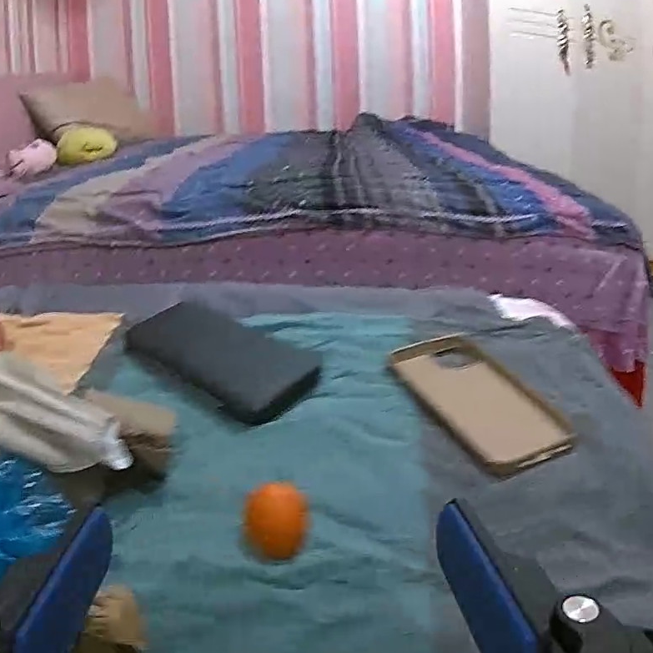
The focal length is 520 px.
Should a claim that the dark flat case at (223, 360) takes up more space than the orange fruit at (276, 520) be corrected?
no
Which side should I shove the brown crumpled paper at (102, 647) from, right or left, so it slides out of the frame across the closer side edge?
right
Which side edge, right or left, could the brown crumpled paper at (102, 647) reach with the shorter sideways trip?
left
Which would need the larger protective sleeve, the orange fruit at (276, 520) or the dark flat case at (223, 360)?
the dark flat case
